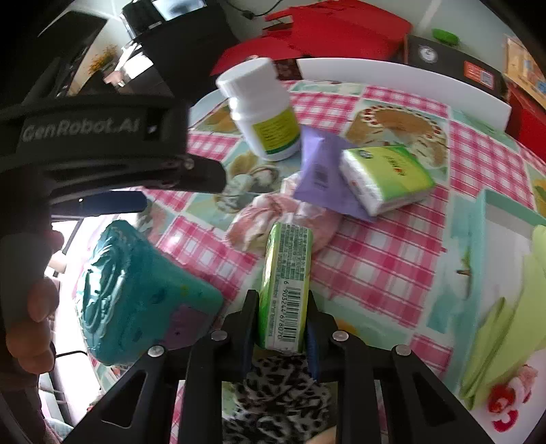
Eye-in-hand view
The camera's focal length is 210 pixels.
### Could you tell me the width of the green tissue pack (metres)?
approx. 0.022m

### Give the depth of the green tissue pack relative to the camera. [metres]
approx. 0.094m

